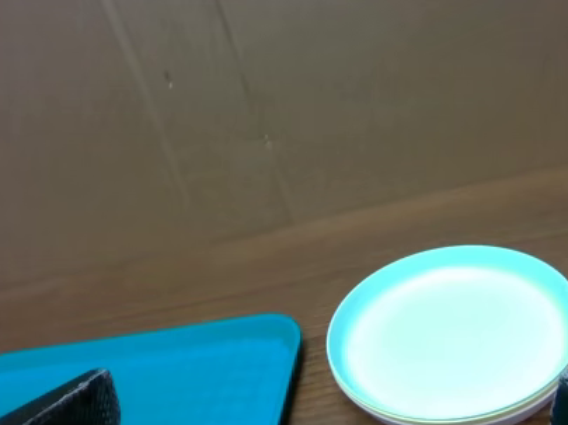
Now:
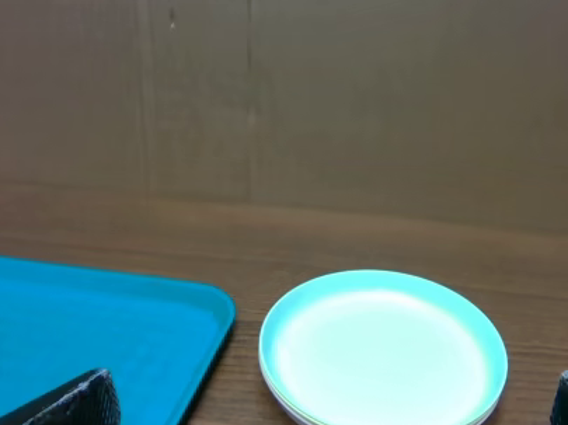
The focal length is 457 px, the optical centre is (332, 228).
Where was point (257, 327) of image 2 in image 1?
[324, 340]
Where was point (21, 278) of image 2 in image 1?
[108, 355]
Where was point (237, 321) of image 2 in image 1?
[306, 340]
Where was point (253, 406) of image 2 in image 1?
[338, 417]
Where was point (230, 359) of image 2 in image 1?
[307, 378]
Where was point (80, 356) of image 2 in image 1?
[173, 412]
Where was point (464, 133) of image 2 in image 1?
[477, 88]
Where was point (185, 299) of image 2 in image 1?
[253, 333]
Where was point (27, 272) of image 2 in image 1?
[111, 349]
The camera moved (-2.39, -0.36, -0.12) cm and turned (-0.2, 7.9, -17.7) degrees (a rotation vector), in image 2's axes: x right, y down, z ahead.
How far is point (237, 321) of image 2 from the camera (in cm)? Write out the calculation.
In image 1: (306, 340)
Lens distortion: small
Without the rotation = (306, 340) rotated by (0.2, -7.9, 17.7) degrees = (209, 318)
Parallax in x = 209 - 237 = -28 px
Pixels from centre = 209 - 332 = -123 px
Depth = (focal length * move right - pixels from centre * move ahead) / parallax = (457 * (-2.39) - (-123) * (-0.12)) / (-28) = (-1092.23 - 14.76) / (-28) = -1106.99 / (-28) = 39.5 cm
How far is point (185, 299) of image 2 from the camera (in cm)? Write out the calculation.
In image 1: (253, 333)
Lens distortion: small
Without the rotation = (253, 333) rotated by (0.2, -7.9, 17.7) degrees = (158, 295)
Parallax in x = 158 - 185 = -27 px
Pixels from centre = 158 - 332 = -174 px
Depth = (focal length * move right - pixels from centre * move ahead) / parallax = (457 * (-2.39) - (-174) * (-0.12)) / (-27) = (-1092.23 - 20.88) / (-27) = -1113.11 / (-27) = 41.2 cm
